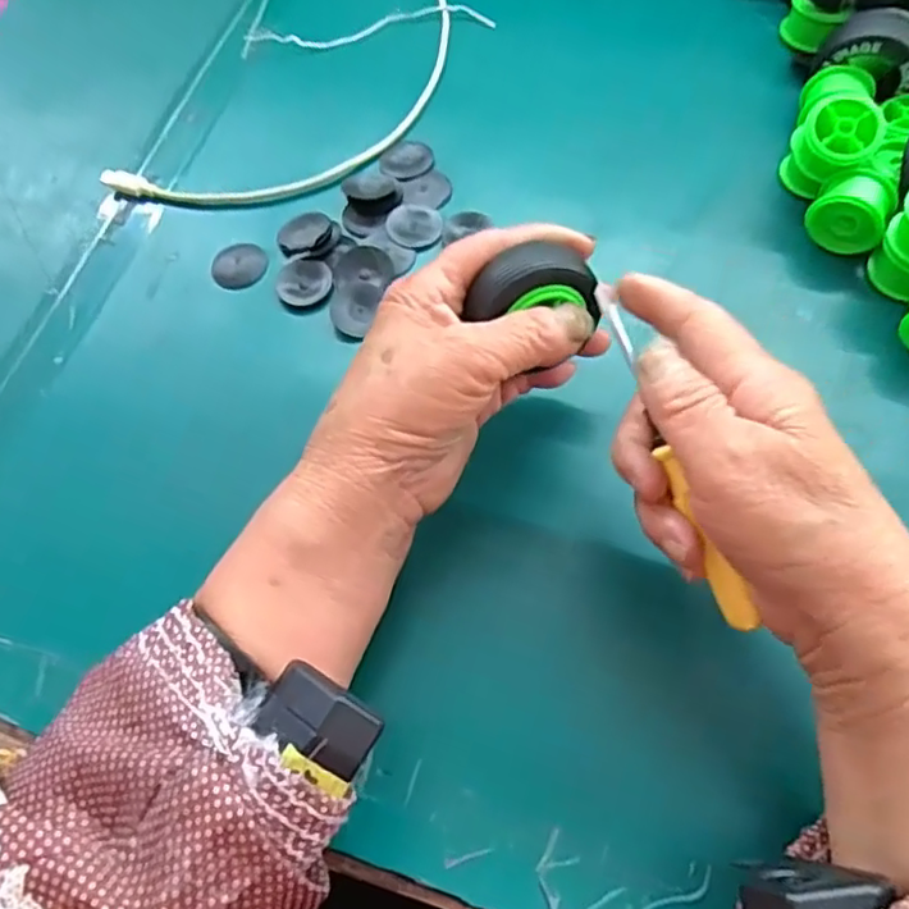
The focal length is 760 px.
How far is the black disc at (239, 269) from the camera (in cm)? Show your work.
Edge pixels: (210, 266), (268, 266)
Actual span ≈ 2.9 cm
Apparent span = 268 - 210 = 58 px
Distance from the camera = focal length × actual span / apparent span = 760 × 2.9 / 58 = 38.0 cm
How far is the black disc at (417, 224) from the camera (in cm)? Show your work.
Edge pixels: (384, 225), (443, 225)
Actual span ≈ 3.0 cm
Apparent span = 443 - 384 = 59 px
Distance from the camera = focal length × actual span / apparent span = 760 × 3.0 / 59 = 38.6 cm
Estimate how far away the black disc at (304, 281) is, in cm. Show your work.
Edge pixels: (275, 284), (333, 284)
Actual span ≈ 2.8 cm
Apparent span = 333 - 275 = 58 px
Distance from the camera = focal length × actual span / apparent span = 760 × 2.8 / 58 = 36.7 cm
